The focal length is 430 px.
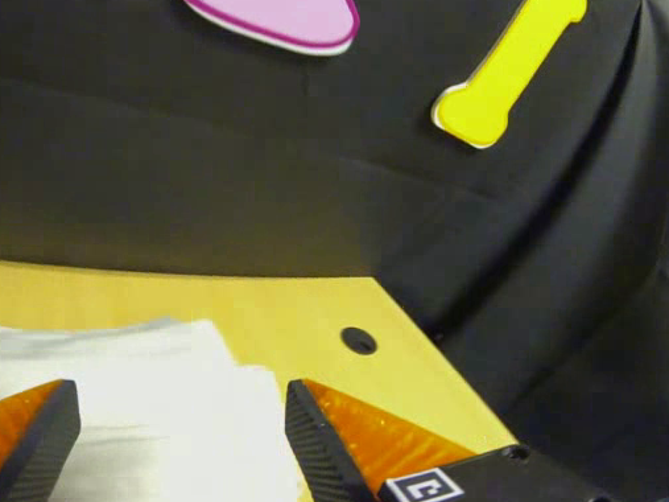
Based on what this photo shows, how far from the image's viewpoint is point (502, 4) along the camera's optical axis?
321 mm

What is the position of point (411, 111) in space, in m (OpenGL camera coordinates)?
(0.081, 0.146, -0.387)

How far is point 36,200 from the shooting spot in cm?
27.5

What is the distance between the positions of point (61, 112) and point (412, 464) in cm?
29.3

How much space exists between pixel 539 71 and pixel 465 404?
0.485 meters

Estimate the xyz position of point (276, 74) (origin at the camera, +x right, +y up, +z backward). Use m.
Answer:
(-0.036, 0.146, -0.284)

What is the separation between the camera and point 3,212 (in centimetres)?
26.9

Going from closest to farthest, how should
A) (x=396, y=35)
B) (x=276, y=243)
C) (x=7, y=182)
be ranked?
1. (x=7, y=182)
2. (x=396, y=35)
3. (x=276, y=243)

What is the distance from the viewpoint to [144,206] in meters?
0.337

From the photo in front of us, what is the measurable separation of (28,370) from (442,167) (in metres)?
0.484

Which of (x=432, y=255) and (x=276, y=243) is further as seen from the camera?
(x=432, y=255)

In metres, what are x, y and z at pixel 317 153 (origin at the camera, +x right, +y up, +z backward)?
(-0.013, 0.099, -0.376)

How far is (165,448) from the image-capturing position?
285 mm

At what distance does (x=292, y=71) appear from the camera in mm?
289

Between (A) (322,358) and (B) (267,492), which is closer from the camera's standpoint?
(B) (267,492)

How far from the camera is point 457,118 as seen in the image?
42.1cm

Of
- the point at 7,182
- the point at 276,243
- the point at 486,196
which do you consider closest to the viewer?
the point at 7,182

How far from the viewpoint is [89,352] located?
30.4 cm

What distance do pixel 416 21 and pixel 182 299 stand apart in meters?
0.385

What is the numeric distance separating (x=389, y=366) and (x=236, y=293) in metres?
0.227

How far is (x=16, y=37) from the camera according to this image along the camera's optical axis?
0.540 feet

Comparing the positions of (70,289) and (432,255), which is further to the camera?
(432,255)

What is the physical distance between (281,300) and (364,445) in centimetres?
42.2
